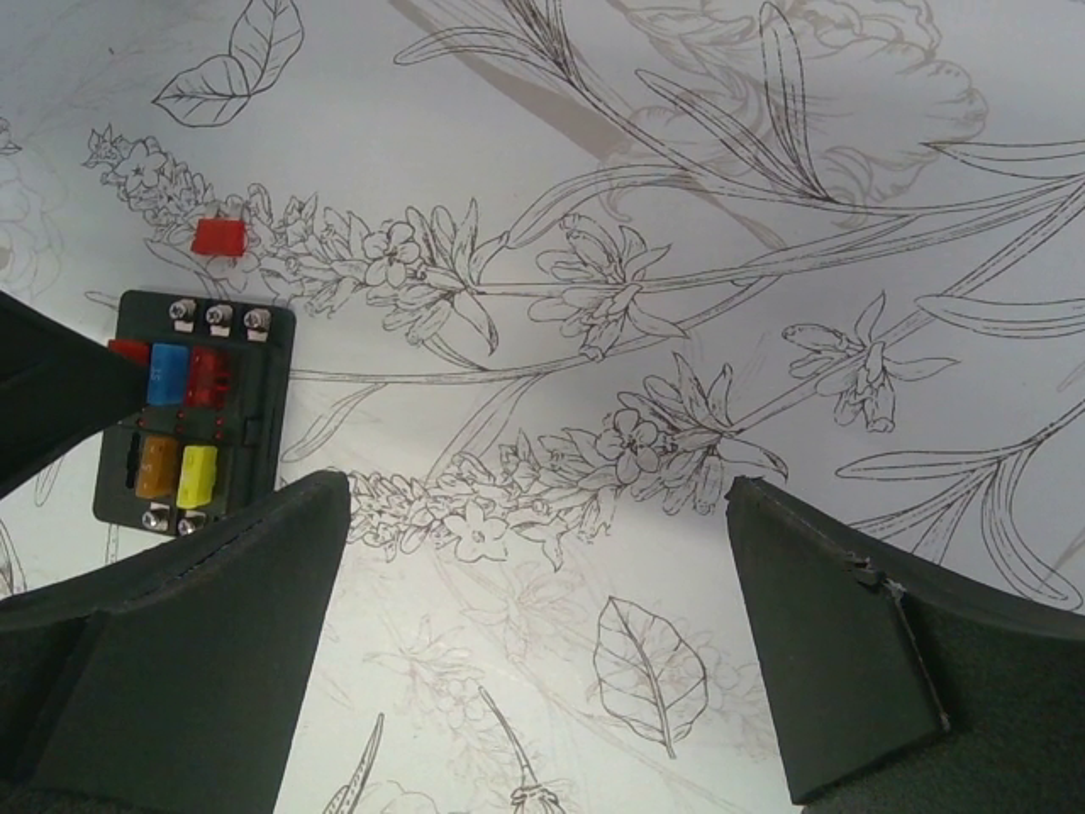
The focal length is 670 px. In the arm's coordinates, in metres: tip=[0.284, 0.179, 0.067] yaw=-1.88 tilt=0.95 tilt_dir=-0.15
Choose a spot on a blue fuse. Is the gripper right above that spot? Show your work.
Blue fuse: at (166, 382)
Spot straight below the gripper: (571, 479)
Gap right in the image ≈ -0.125 m
Gap up in the image ≈ 0.030 m
Image right, in the arm's axes = (cos(yaw), sin(yaw)) = (cos(-1.88), sin(-1.88)) = (-0.304, -0.953)
Image up, in the arm's axes = (-sin(yaw), cos(yaw)) = (0.953, -0.304)
Move = gap right * image right + gap up * image up = -0.125 * (-0.304, -0.953) + 0.030 * (0.953, -0.304) = (0.067, 0.110) m
New position = tip + move = (0.284, 0.179) + (0.067, 0.110) = (0.351, 0.289) m
Length of the move = sqrt(0.067^2 + 0.110^2) = 0.129 m
Lined up (within 0.02 m)? 0.129 >= 0.02, so no
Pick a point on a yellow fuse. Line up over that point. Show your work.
Yellow fuse: at (197, 467)
Spot straight below the gripper: (571, 479)
Gap right in the image ≈ -0.115 m
Gap up in the image ≈ 0.003 m
Image right, in the arm's axes = (cos(yaw), sin(yaw)) = (cos(-1.88), sin(-1.88)) = (-0.304, -0.953)
Image up, in the arm's axes = (-sin(yaw), cos(yaw)) = (0.953, -0.304)
Move = gap right * image right + gap up * image up = -0.115 * (-0.304, -0.953) + 0.003 * (0.953, -0.304) = (0.038, 0.109) m
New position = tip + move = (0.284, 0.179) + (0.038, 0.109) = (0.322, 0.288) m
Length of the move = sqrt(0.038^2 + 0.109^2) = 0.115 m
Lined up before moving (within 0.02 m)? 0.115 >= 0.02, so no
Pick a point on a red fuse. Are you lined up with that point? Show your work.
Red fuse: at (209, 372)
Spot straight below the gripper: (571, 479)
Gap right in the image ≈ -0.115 m
Gap up in the image ≈ 0.034 m
Image right, in the arm's axes = (cos(yaw), sin(yaw)) = (cos(-1.88), sin(-1.88)) = (-0.304, -0.953)
Image up, in the arm's axes = (-sin(yaw), cos(yaw)) = (0.953, -0.304)
Move = gap right * image right + gap up * image up = -0.115 * (-0.304, -0.953) + 0.034 * (0.953, -0.304) = (0.067, 0.099) m
New position = tip + move = (0.284, 0.179) + (0.067, 0.099) = (0.351, 0.278) m
Length of the move = sqrt(0.067^2 + 0.099^2) = 0.120 m
Lined up (within 0.02 m)? 0.120 >= 0.02, so no
